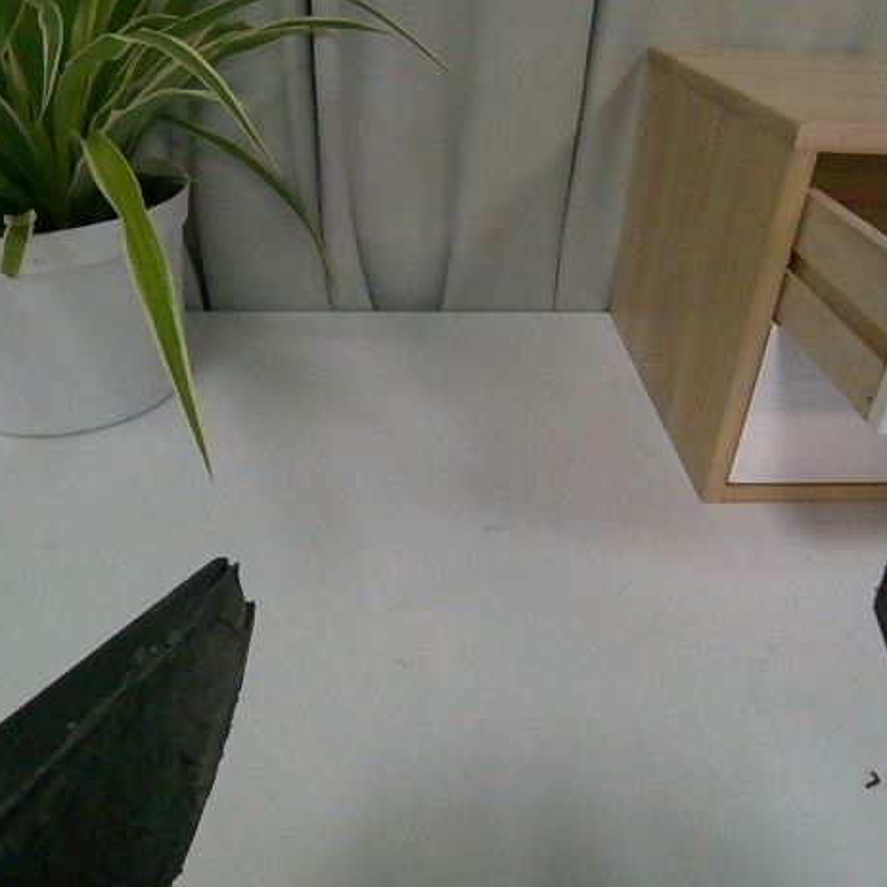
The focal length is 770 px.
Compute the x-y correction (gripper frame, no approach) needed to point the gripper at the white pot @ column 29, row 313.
To center the white pot @ column 29, row 313 on the tool axis, the gripper moves 9.9 inches left and 3.1 inches down.

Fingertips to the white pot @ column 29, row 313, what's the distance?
The straight-line distance between the gripper tips and the white pot @ column 29, row 313 is 16.0 inches.

